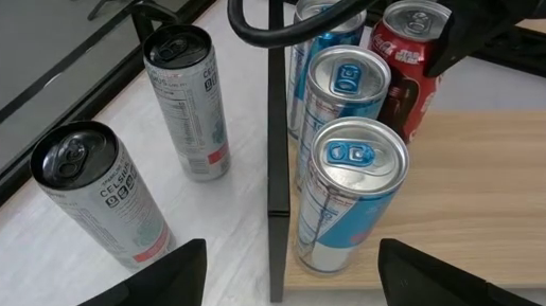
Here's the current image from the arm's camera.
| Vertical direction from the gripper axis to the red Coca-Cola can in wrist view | Up. |
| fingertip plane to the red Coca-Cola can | 17.7 centimetres. |
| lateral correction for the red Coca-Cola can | Right 9.8 centimetres. |
